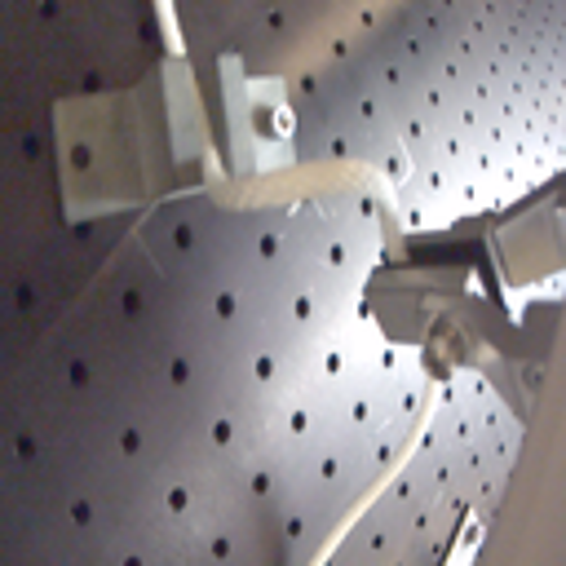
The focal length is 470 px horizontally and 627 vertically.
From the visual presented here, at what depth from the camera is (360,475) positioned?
0.204 metres

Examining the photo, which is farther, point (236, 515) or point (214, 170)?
point (236, 515)

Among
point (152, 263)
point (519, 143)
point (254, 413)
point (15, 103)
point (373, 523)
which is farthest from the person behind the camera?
point (519, 143)

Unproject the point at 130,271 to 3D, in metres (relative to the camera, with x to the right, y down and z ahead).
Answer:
(-0.050, -0.003, 0.143)

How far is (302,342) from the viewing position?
18.3cm

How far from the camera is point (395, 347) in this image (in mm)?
216

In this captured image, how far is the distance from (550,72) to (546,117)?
0.117 ft

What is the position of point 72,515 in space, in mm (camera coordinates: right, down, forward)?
(-71, 57, 136)

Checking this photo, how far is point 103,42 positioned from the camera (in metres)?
0.135

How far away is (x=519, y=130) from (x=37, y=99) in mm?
296

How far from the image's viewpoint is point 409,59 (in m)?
0.220

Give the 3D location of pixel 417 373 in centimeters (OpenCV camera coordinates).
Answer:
(6.6, 3.3, 22.7)

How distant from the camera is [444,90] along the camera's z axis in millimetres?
238

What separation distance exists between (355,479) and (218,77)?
143 millimetres

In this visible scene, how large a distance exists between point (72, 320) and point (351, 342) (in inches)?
4.53

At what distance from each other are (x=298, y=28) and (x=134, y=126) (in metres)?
0.079

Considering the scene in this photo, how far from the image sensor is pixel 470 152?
9.99 inches

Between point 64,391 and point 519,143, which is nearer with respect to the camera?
point 64,391

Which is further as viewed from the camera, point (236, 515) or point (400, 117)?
point (400, 117)

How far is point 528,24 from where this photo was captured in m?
0.307

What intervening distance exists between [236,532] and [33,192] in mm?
116

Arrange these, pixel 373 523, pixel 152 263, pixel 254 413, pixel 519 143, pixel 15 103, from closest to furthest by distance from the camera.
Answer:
pixel 15 103 < pixel 152 263 < pixel 254 413 < pixel 373 523 < pixel 519 143

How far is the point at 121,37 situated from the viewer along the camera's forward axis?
138 mm
